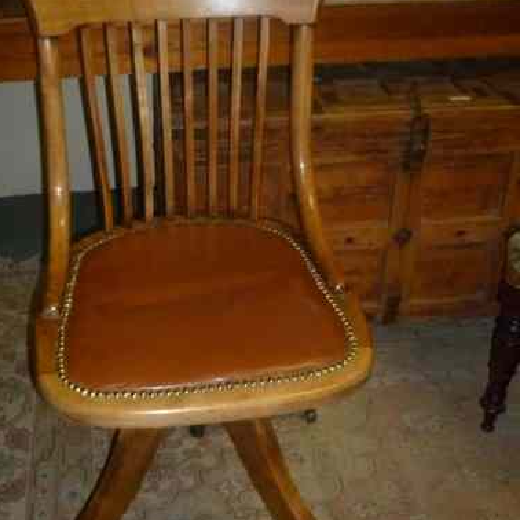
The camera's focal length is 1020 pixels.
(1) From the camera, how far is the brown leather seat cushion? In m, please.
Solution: 1.40 m
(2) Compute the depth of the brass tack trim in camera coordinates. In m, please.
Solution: 1.29 m
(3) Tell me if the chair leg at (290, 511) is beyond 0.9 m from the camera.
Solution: Yes
